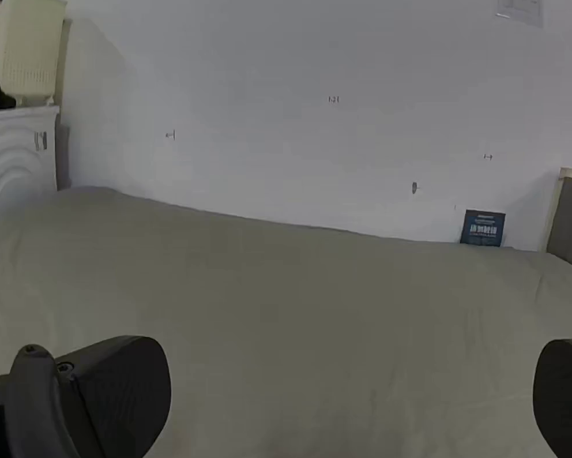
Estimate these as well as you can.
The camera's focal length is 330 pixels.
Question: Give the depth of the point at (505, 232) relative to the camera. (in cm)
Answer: The point at (505, 232) sits about 110.7 cm away.

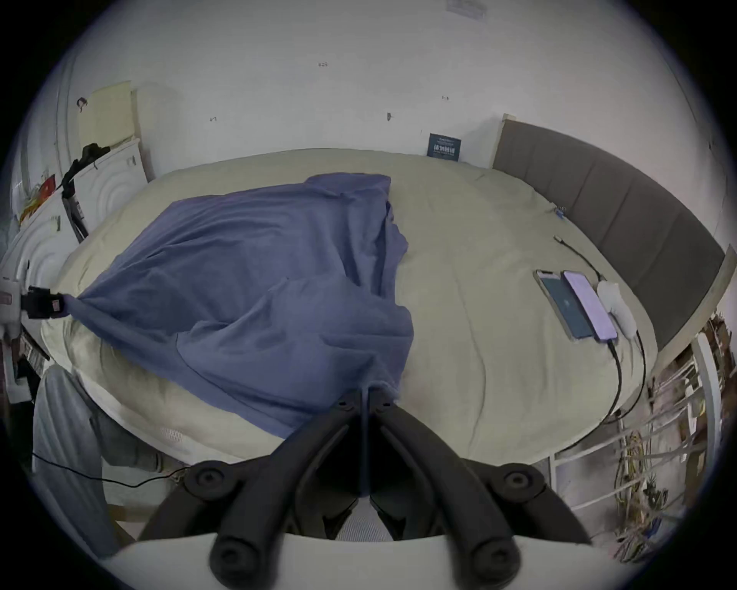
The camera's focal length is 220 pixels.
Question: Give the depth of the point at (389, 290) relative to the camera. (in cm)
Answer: The point at (389, 290) sits about 23.6 cm away.

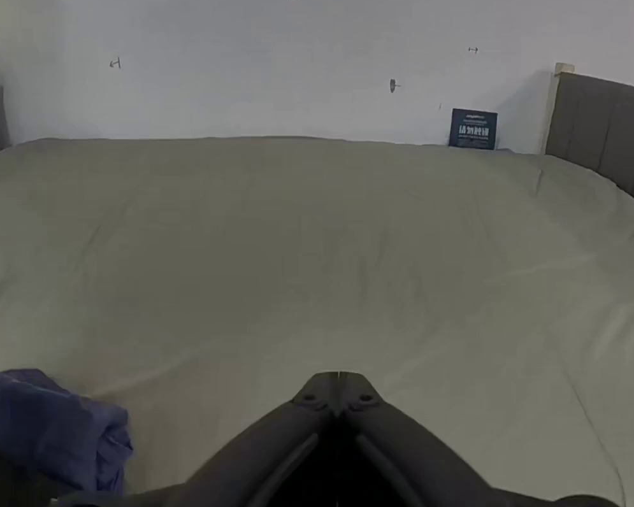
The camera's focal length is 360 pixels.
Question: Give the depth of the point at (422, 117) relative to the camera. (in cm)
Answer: The point at (422, 117) sits about 113.9 cm away.

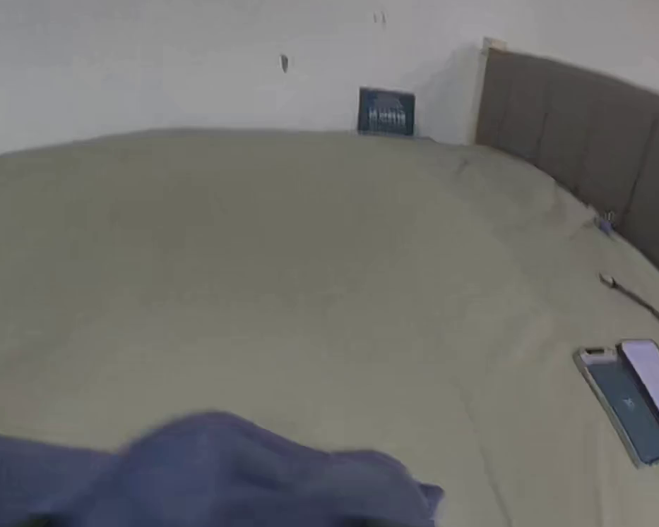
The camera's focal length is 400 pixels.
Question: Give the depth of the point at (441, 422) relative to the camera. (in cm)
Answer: The point at (441, 422) sits about 29.1 cm away.

